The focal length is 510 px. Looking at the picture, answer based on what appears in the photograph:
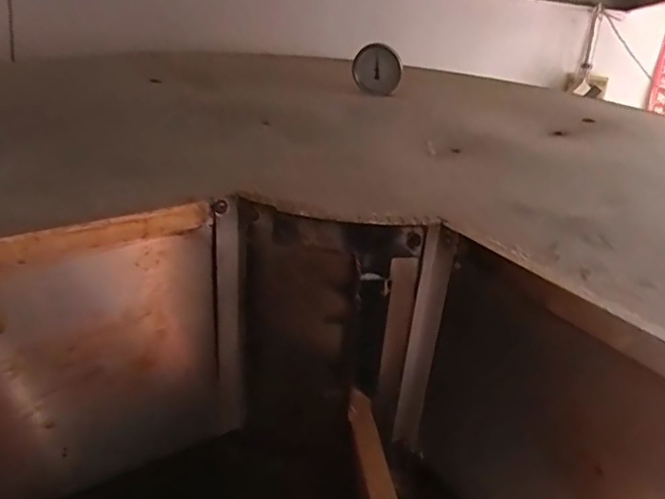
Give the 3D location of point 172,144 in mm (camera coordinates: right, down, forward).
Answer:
(-331, -218, 1065)

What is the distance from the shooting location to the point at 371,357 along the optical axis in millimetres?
575

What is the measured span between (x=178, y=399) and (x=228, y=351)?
0.248 feet

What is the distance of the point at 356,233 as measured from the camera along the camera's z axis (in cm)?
50.2

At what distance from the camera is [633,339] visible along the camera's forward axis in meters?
0.373

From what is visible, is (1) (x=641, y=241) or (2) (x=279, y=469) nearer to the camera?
(1) (x=641, y=241)

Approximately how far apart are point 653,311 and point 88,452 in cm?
55.1

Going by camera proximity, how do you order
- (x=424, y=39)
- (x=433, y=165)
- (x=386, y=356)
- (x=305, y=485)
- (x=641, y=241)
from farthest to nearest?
(x=424, y=39), (x=433, y=165), (x=305, y=485), (x=386, y=356), (x=641, y=241)

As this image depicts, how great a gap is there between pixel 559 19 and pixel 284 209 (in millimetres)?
1321

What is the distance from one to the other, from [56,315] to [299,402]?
0.916 ft

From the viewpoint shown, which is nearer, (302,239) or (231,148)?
(302,239)

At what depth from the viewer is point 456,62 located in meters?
1.597

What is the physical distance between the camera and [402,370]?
58.2 centimetres

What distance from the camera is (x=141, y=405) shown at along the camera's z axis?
55.3 centimetres

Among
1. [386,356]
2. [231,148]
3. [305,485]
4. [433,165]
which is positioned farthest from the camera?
[231,148]

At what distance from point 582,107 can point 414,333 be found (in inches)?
25.93

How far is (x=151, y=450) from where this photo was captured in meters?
0.577

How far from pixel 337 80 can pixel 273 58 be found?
0.208m

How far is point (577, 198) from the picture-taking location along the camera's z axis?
56.2cm

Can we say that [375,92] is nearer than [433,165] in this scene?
No

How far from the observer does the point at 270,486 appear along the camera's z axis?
62.4cm

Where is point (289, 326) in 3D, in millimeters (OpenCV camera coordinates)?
(-47, 85, 569)

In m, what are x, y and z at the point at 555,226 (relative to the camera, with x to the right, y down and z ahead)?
(0.222, -0.023, 0.512)
